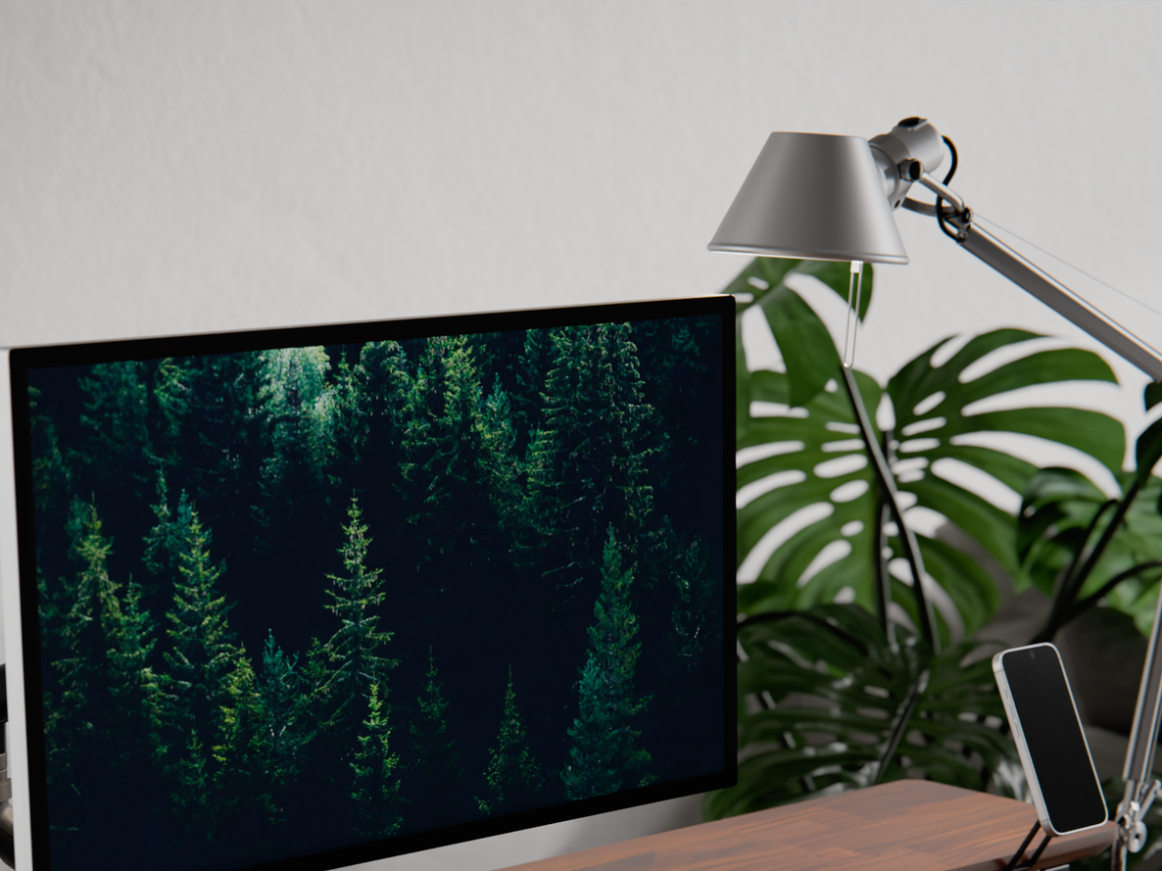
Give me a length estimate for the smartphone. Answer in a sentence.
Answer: Judging from the image, the smartphone is about 0.15m long.
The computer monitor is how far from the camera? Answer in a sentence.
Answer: Looking through the camera, the computer monitor is about 2.03m away.
